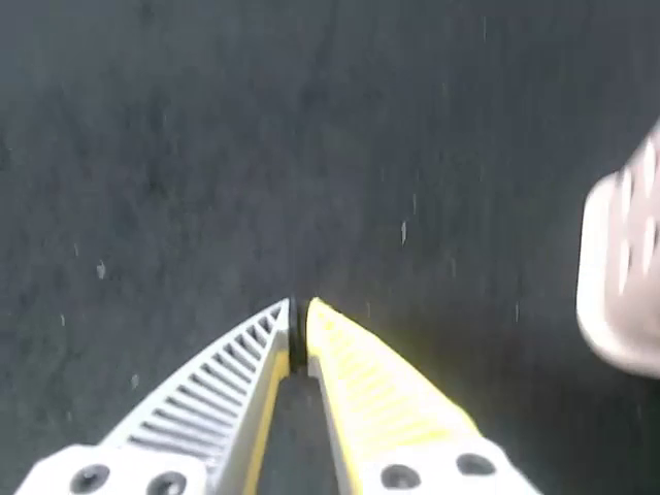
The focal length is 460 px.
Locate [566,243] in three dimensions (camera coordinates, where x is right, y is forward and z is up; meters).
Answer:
(0.087, 0.172, 0.001)

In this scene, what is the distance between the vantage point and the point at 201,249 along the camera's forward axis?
19.4 centimetres

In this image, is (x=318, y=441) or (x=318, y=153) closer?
(x=318, y=441)

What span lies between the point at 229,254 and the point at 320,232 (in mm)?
38

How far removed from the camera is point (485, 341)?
0.160 meters

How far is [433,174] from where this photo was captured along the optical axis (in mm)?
195

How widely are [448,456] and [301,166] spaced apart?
0.152 metres

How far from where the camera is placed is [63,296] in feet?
0.633

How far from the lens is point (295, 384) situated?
16.3 cm

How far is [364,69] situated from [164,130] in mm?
103

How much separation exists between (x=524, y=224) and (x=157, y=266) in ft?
0.482

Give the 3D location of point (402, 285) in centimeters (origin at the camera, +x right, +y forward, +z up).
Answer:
(2.7, 17.4, -1.4)

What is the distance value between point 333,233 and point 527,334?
8.0 cm

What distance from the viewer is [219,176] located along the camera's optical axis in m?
0.211

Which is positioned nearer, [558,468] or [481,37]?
[558,468]

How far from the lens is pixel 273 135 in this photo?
21.8cm

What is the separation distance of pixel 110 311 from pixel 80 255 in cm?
3.4

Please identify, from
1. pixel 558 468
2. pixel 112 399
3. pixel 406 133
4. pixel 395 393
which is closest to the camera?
pixel 395 393

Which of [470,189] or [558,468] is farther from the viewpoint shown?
[470,189]

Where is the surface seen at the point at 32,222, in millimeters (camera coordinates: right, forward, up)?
(-136, 214, 12)

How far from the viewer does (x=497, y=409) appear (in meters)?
0.149

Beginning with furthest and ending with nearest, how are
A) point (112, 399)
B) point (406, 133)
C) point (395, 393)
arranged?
point (406, 133)
point (112, 399)
point (395, 393)

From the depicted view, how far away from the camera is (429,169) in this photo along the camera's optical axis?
197 millimetres
